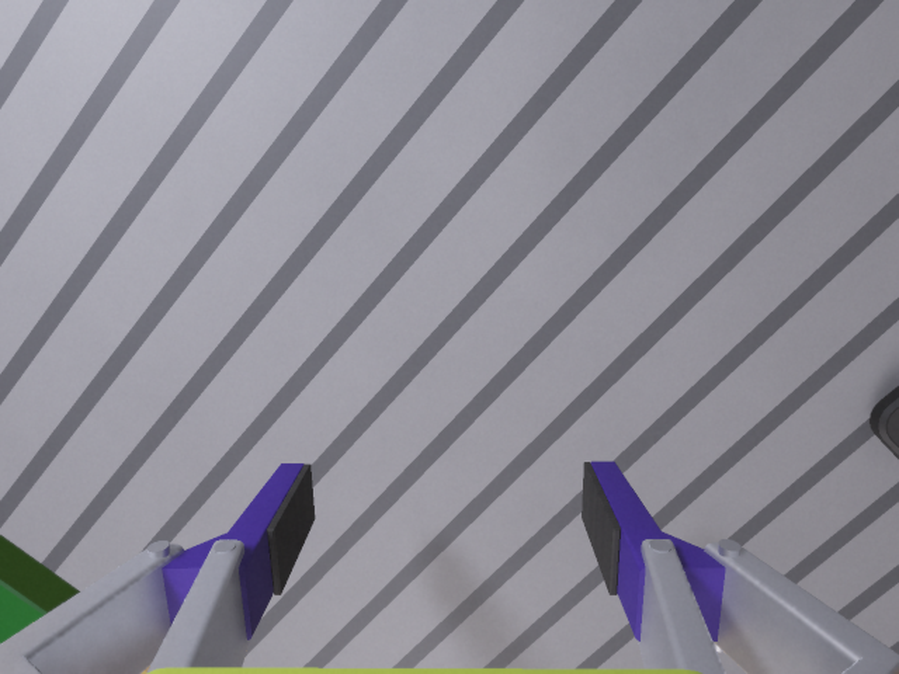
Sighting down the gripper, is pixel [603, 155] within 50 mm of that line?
no

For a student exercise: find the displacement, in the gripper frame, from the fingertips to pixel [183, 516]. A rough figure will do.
left by 111 mm / down by 42 mm / forward by 53 mm

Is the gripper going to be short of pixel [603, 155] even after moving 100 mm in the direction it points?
no

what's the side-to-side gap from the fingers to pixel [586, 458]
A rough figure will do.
right by 53 mm

